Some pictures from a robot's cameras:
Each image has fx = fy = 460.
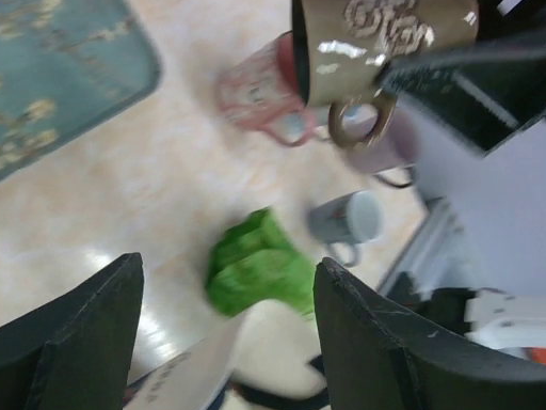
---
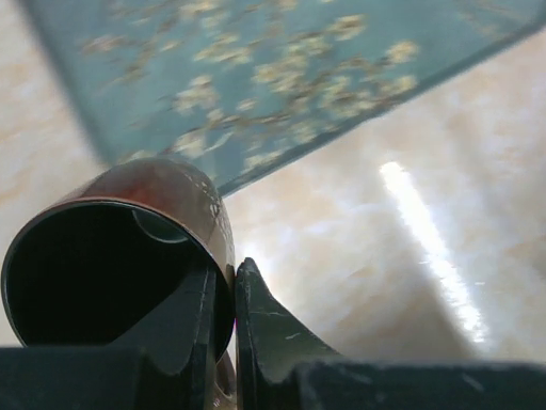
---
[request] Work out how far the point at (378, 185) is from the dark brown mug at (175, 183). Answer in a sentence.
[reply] Going straight from the point at (378, 185) to the dark brown mug at (175, 183) covers 12.7 inches.
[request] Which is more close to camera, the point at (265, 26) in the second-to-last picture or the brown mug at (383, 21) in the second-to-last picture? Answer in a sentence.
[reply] The point at (265, 26) in the second-to-last picture and the brown mug at (383, 21) in the second-to-last picture differ in depth, and the closer of them is the brown mug at (383, 21) in the second-to-last picture.
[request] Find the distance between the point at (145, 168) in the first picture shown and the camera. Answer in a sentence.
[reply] Measured from the camera, the point at (145, 168) in the first picture shown is 20.3 inches away.
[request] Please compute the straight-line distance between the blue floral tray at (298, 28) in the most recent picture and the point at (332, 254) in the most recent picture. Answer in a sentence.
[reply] The distance of the blue floral tray at (298, 28) in the most recent picture from the point at (332, 254) in the most recent picture is about 8.2 inches.
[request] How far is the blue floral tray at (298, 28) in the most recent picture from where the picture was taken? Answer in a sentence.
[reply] The blue floral tray at (298, 28) in the most recent picture sits 16.7 inches from the camera.
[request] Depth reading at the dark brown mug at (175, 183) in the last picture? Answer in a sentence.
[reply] The range from the camera to the dark brown mug at (175, 183) in the last picture is 5.6 inches.
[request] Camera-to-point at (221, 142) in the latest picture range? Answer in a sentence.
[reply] From the look of it, the point at (221, 142) in the latest picture is 16.4 inches from the camera.
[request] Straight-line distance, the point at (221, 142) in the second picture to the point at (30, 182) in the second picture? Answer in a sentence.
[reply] The distance from the point at (221, 142) in the second picture to the point at (30, 182) in the second picture is 7.1 inches.
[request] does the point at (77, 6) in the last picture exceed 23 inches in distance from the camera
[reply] nope
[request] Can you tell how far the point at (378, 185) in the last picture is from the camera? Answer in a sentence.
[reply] The range from the camera to the point at (378, 185) in the last picture is 17.2 inches.
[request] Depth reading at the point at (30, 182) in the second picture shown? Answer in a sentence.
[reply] Along the camera's viewing axis, the point at (30, 182) in the second picture shown is 15.9 inches out.
